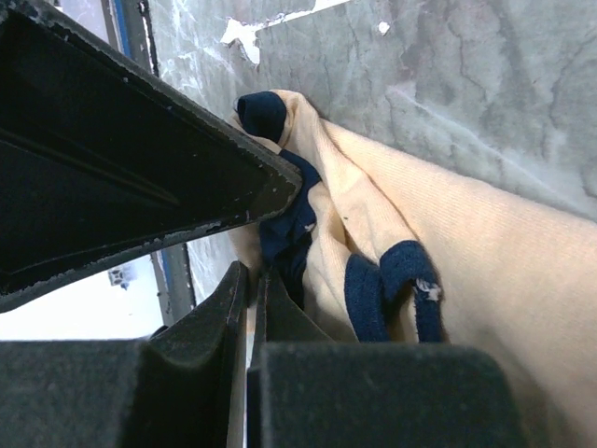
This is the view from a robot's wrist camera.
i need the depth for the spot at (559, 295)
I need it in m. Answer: 0.067
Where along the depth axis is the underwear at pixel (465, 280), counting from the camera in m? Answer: 0.080
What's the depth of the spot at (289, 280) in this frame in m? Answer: 0.127
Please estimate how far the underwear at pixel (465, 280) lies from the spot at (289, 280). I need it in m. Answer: 0.059
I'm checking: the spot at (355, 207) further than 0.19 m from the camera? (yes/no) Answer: no
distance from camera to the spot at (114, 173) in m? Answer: 0.088
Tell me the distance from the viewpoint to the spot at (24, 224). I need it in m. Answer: 0.083
